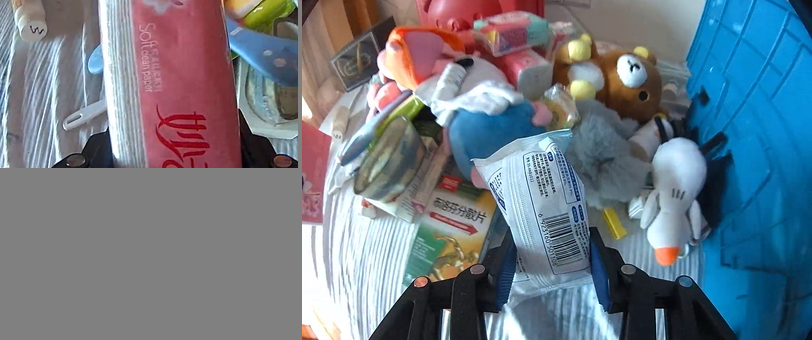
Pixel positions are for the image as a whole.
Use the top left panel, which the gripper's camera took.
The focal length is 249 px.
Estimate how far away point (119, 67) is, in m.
0.09
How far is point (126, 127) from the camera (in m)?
0.08
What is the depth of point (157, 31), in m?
0.09
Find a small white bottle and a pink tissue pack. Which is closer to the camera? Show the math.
Small white bottle: at (28, 7), depth ≈ 31.1 cm
Pink tissue pack: at (169, 84), depth ≈ 8.3 cm
Compare the depths: 8.3 < 31.1
Answer: pink tissue pack
